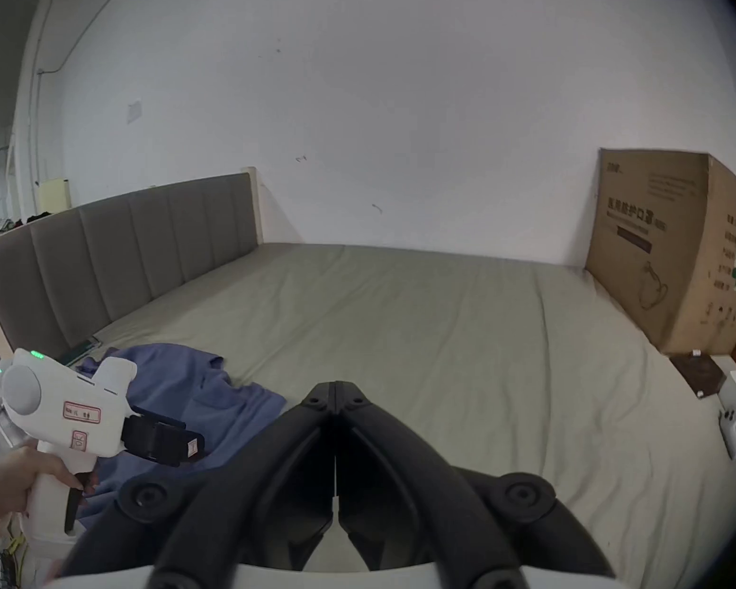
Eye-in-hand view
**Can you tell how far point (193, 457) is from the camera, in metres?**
0.222

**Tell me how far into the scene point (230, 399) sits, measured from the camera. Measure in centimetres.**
36.4

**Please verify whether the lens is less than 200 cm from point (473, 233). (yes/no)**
yes

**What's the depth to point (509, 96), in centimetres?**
71.8

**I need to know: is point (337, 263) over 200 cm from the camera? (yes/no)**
no

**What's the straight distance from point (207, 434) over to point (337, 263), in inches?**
27.7

